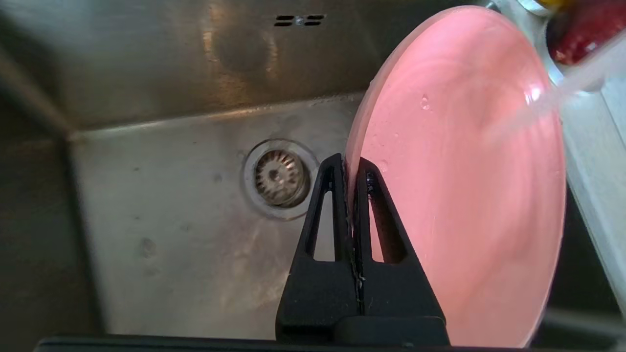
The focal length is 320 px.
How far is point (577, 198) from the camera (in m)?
0.35
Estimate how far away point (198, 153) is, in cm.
40.9
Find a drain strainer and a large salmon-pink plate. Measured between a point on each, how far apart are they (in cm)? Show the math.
Drain strainer: pixel (281, 164), depth ≈ 45.4 cm
Large salmon-pink plate: pixel (477, 187), depth ≈ 19.7 cm
Difference in the image plane ≈ 14.9 cm
Depth difference = 45.4 - 19.7 = 25.7 cm
Distance = sqrt(difference in the image plane^2 + depth difference^2) = sqrt(14.9^2 + 25.7^2) = 29.7 cm
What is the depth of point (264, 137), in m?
0.45
